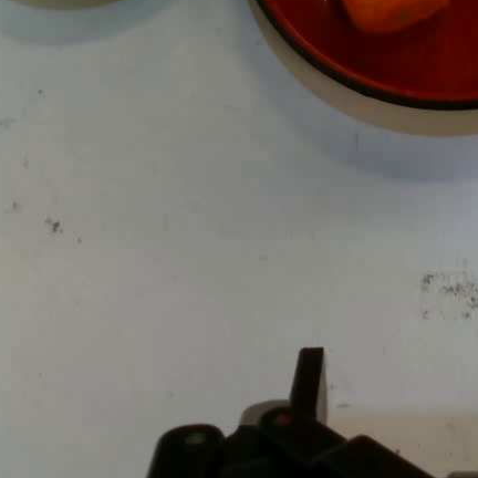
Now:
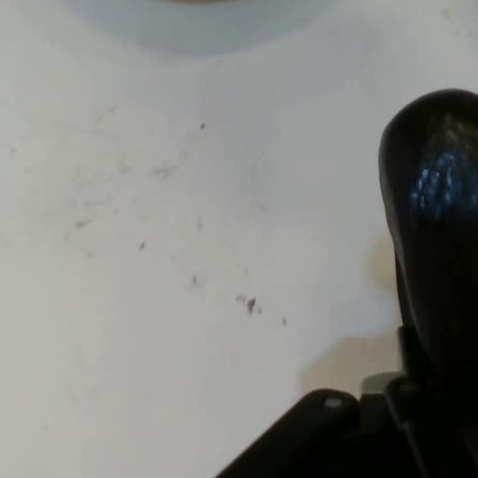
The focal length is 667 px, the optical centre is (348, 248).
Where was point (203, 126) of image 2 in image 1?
[40, 92]
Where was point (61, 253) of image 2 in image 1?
out of view
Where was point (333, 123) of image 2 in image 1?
[135, 97]
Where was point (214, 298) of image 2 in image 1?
[25, 220]
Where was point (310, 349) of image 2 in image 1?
[93, 261]
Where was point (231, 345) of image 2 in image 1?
[32, 258]
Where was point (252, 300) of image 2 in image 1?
[55, 223]
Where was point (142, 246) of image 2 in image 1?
out of view
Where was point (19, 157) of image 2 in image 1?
out of view
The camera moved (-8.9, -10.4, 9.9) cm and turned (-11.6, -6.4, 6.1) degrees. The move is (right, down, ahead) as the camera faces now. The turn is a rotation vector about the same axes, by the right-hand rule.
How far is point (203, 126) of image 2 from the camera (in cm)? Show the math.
Same point in image 1: (40, 92)
Lens distortion: too large to triangulate
Depth by eye: about 30.6 cm
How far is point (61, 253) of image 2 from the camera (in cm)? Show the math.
Same point in image 1: out of view, so can't triangulate
Depth by eye: about 33.6 cm
